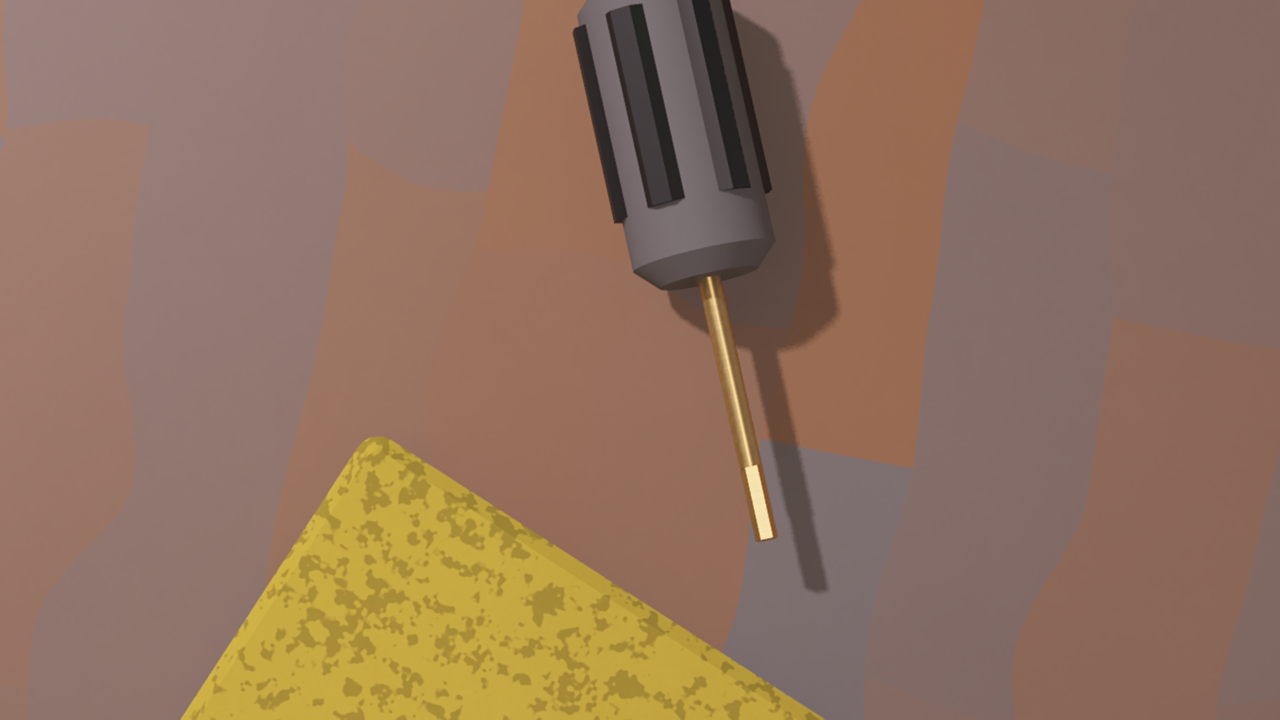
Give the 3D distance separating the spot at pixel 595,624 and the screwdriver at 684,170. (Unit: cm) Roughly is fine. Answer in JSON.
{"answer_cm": 6}
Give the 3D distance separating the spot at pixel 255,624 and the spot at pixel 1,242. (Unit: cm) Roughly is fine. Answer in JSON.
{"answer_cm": 7}
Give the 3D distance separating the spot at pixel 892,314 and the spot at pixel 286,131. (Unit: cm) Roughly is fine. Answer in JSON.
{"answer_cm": 9}
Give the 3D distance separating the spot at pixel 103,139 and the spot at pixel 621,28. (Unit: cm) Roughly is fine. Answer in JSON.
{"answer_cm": 8}
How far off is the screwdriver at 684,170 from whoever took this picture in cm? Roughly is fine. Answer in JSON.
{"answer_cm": 52}
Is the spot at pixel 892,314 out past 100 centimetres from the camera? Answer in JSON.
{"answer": false}
